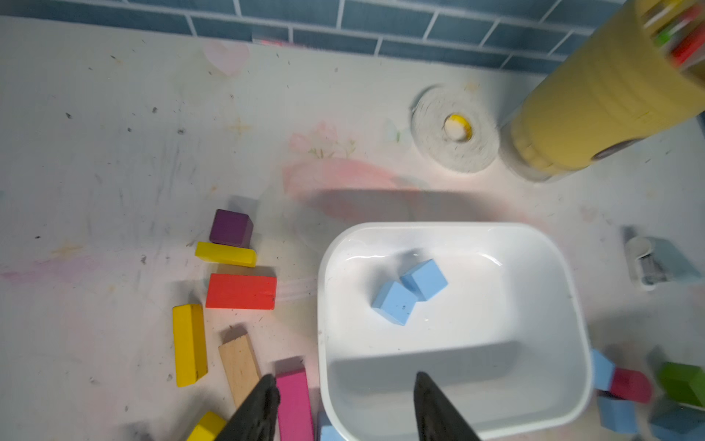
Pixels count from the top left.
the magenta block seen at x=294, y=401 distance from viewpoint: 9in
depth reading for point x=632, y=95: 8in
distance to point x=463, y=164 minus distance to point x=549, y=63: -3in
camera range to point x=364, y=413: 10in
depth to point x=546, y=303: 11in
